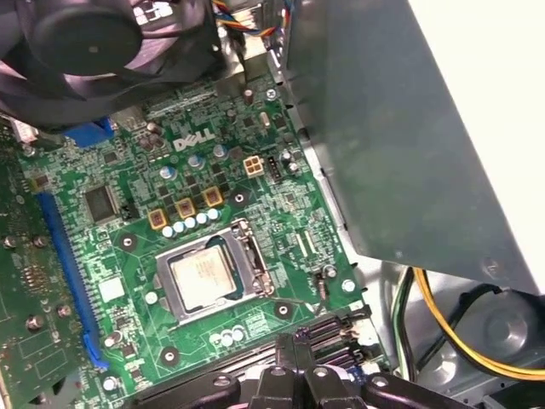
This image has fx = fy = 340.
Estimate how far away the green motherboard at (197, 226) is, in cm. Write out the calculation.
Real span: about 15.9 cm
Edges: (82, 275), (314, 178)
Span in the image = sqrt((314 - 82)^2 + (275 - 178)^2) = 251 px
Depth = focal length * real span / span in the image = 340 * 15.9 / 251 = 21.5 cm
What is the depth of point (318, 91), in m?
0.17
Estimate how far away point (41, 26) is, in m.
0.11
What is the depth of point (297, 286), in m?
0.21
